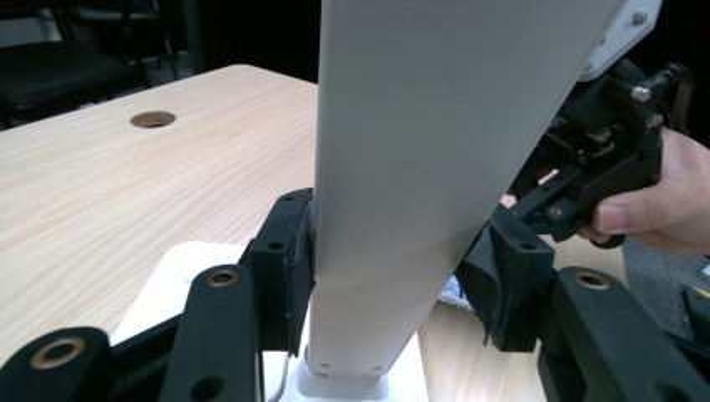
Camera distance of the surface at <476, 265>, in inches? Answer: 3.3 in
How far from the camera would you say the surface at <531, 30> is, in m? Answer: 0.050 m
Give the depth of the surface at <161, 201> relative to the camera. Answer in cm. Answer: 31.3 cm
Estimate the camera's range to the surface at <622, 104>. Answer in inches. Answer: 6.9 in
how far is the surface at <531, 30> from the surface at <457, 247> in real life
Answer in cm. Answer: 5.0 cm
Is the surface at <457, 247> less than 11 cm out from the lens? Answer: yes
